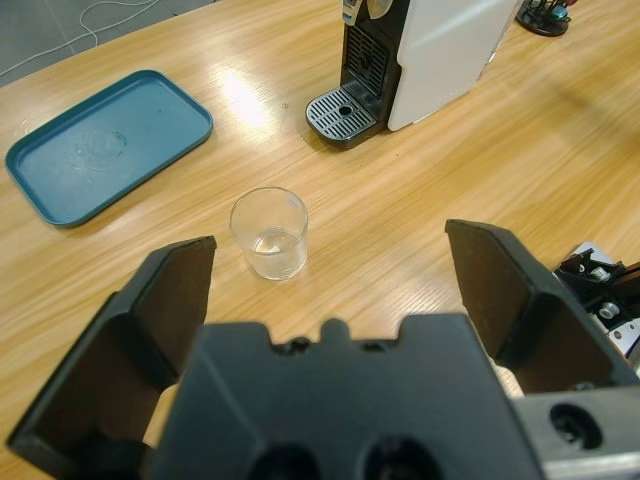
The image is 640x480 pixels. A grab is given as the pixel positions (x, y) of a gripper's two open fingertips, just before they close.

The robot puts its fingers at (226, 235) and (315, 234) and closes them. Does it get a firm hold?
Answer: Yes

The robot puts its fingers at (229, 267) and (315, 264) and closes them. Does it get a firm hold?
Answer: No

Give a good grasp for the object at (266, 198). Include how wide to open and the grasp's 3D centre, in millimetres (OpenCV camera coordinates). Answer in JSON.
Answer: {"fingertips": [[227, 242], [314, 221]], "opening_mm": 90, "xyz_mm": [-55, -28, 301]}

